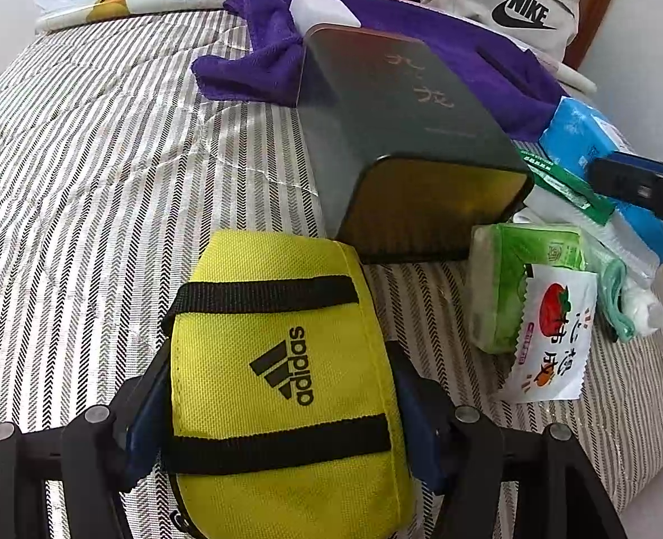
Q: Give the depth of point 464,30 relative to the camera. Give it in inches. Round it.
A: 14 in.
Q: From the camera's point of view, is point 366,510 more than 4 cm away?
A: yes
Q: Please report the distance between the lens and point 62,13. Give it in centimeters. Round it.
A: Roughly 22 cm.
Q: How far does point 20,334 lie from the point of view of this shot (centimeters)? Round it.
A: Approximately 10 cm.
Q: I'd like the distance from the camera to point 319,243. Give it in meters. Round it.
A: 0.12 m.
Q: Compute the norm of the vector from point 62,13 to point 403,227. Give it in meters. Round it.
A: Somewhere around 0.43 m.
